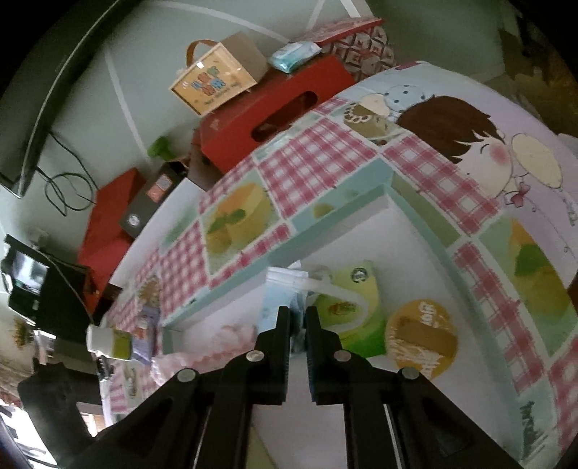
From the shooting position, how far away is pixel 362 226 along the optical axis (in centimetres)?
17.7

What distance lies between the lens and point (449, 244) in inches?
5.27

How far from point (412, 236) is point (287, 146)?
21.1 cm

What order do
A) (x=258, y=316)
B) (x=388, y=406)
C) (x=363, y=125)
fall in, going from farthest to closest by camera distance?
(x=363, y=125) > (x=258, y=316) > (x=388, y=406)

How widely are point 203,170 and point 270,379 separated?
0.450m

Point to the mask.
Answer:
[278,303]

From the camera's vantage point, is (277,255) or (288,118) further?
(288,118)

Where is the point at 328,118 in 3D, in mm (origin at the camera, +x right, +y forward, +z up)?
(49, 261, 187)

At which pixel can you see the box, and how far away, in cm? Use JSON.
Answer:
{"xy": [343, 235], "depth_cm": 18.3}

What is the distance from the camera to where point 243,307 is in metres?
0.210

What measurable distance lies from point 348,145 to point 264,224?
13.0 centimetres

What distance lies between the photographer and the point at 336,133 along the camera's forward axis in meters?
0.241

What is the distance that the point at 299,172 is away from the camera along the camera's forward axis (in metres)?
0.246

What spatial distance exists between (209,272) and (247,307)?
8.7 cm

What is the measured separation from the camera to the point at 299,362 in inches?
6.26

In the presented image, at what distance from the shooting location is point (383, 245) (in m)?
0.162

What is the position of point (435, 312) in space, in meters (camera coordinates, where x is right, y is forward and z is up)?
(0.084, 0.108, -0.034)

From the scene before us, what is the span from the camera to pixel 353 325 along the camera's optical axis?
0.419 ft

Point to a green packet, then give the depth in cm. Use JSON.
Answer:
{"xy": [347, 307], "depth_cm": 13.4}

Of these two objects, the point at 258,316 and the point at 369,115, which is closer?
the point at 258,316
